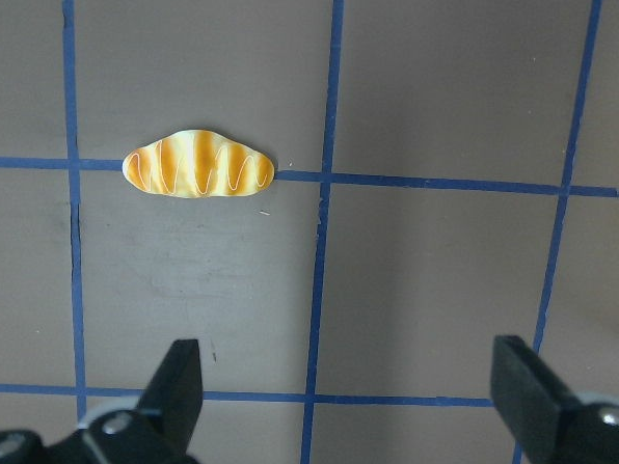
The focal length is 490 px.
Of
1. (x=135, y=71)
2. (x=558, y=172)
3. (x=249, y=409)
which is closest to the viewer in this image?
(x=135, y=71)

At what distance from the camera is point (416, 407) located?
0.53 m

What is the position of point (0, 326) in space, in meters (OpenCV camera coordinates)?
(-0.313, 0.096, 0.492)

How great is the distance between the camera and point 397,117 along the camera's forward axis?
0.46 metres

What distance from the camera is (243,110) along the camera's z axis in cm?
45.7

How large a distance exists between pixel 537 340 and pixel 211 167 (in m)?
0.39

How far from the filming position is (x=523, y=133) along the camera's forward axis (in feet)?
1.55

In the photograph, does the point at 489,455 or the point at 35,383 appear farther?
the point at 489,455

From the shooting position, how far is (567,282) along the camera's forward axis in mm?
507

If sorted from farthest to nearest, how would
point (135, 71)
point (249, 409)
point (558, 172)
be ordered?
point (249, 409), point (558, 172), point (135, 71)

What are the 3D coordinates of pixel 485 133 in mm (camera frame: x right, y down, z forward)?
(171, -96, 470)

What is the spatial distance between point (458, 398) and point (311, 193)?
27.8 cm

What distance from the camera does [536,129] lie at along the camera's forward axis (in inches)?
18.55

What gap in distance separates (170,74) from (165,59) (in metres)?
0.01

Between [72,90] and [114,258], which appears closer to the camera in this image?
[72,90]

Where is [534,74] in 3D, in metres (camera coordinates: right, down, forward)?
(0.214, -0.150, 0.460)

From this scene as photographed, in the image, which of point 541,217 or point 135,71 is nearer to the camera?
point 135,71

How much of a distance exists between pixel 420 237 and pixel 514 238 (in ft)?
0.32

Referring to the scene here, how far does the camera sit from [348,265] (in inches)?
19.44

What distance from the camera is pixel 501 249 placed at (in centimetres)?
49.6

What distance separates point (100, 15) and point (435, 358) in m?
0.47

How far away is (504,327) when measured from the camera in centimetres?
51.5

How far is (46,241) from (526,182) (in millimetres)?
476
